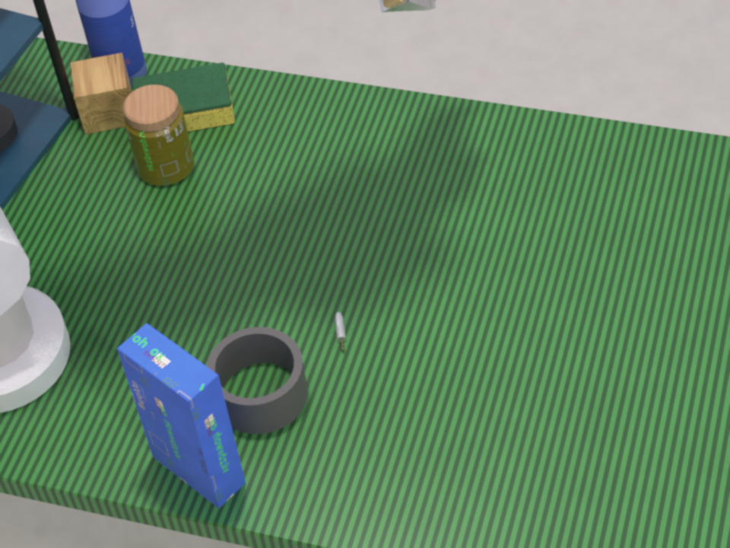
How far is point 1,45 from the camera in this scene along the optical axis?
1677mm

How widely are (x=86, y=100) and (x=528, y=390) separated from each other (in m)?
0.60

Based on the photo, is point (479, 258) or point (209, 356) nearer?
point (209, 356)

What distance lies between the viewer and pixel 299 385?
1498 mm

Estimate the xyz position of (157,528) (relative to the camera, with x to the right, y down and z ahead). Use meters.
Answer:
(-0.308, 0.377, 2.342)

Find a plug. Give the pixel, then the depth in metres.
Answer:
(340, 329), 1.572 metres

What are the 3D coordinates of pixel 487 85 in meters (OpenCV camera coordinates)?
(0.224, -0.343, 2.884)

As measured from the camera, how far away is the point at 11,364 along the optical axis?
154.4 cm

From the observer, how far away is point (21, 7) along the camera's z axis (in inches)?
123.14

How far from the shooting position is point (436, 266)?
162.6 centimetres

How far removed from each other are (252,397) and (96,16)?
1.617 ft

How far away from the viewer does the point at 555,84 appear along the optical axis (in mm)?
2873

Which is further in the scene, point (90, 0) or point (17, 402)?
point (90, 0)

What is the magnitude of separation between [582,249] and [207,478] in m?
0.47

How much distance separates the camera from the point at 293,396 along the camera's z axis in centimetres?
149.4

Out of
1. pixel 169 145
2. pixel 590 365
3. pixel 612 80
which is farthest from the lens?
pixel 612 80

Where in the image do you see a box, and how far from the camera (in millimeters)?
[182, 414], 1361 millimeters

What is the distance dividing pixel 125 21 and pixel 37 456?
0.53 meters

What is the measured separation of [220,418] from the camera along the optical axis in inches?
54.42
